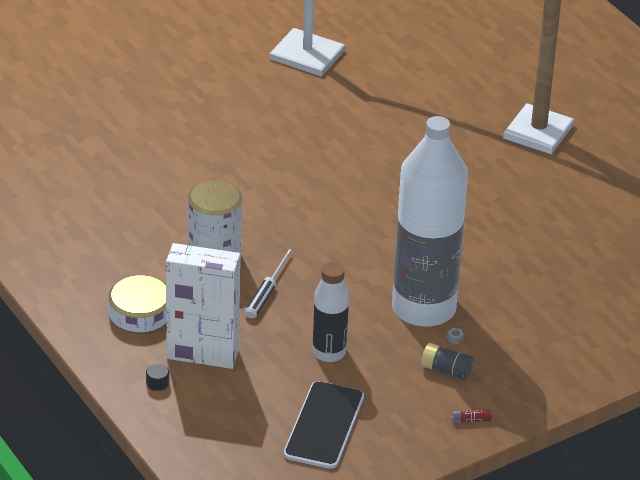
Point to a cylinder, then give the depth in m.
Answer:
(157, 377), 3.385 m

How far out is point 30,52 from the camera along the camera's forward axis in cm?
396.3

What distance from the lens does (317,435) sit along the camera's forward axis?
3331 mm

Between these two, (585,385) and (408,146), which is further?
(408,146)

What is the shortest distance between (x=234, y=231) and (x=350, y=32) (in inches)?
23.56

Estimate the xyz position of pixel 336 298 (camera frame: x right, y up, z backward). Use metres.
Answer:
(0.021, -0.076, -3.385)

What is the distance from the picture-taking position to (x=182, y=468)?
3.289m

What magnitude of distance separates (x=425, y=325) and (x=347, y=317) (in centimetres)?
13.9

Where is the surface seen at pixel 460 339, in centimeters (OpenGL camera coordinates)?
(18.8, -13.3, -348.5)

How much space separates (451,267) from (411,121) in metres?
0.456

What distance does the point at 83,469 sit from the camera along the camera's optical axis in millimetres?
4227

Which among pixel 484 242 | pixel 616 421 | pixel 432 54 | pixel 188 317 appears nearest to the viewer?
pixel 188 317

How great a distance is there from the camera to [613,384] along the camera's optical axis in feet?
11.270

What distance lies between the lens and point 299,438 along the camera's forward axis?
10.912 feet

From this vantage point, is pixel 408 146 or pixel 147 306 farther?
pixel 408 146

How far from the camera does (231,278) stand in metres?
3.333

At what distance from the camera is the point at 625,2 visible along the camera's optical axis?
5.304 metres

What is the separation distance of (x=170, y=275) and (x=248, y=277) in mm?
246
